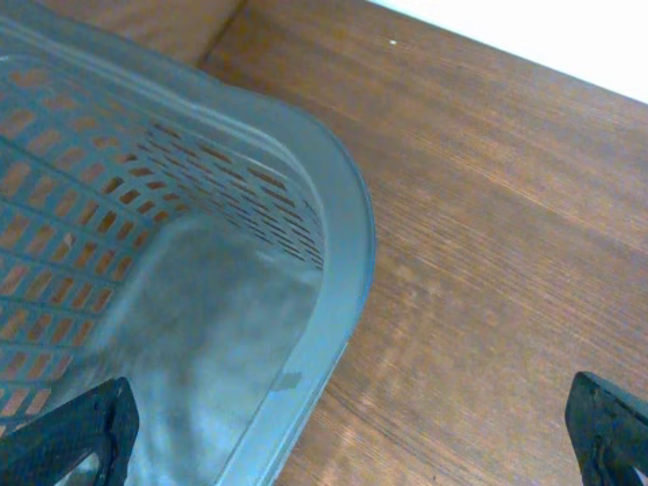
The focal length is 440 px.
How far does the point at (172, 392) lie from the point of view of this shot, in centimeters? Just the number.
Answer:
43.0
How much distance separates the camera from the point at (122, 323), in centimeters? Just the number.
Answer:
46.0
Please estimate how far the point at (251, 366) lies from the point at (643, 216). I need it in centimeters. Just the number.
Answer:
40.1
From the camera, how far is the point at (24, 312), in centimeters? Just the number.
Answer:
38.3
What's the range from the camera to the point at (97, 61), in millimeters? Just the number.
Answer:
206
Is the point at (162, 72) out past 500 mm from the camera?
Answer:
No.
